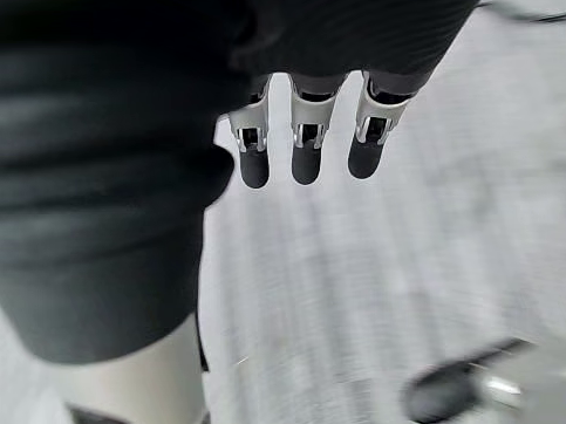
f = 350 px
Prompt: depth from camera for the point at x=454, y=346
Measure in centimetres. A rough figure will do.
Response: 50 centimetres

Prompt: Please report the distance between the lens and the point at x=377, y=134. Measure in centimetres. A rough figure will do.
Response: 15 centimetres

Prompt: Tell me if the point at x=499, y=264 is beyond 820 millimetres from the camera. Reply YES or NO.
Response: NO

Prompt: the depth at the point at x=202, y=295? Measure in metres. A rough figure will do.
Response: 0.66 metres

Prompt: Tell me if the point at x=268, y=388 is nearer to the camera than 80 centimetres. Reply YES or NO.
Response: YES

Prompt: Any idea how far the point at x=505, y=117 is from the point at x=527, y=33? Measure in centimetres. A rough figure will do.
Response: 15 centimetres

